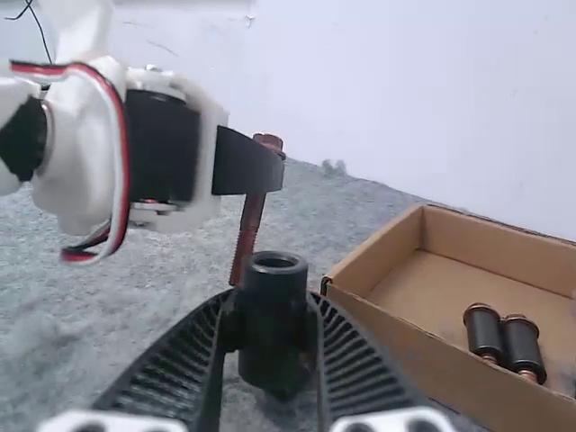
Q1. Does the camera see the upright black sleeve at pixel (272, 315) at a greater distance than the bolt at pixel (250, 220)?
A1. No.

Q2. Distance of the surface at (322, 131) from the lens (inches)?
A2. That's 21.9 in.

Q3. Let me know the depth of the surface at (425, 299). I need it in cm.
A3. Maybe 29.5 cm.

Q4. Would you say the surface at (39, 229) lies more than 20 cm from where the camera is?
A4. Yes.

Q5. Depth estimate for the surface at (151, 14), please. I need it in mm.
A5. 737 mm from the camera.

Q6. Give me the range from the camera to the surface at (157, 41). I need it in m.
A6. 0.744 m, roughly.

